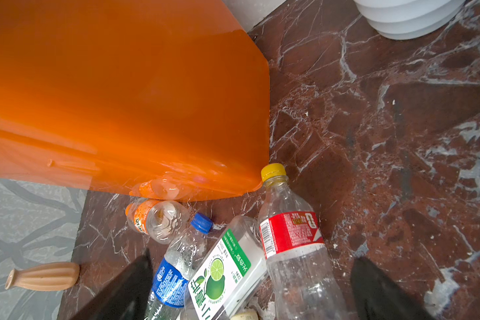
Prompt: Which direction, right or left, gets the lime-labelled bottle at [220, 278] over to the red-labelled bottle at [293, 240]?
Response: Right.

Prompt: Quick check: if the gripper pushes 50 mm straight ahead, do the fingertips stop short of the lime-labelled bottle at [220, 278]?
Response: Yes.

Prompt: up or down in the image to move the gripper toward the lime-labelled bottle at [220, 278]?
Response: Down.

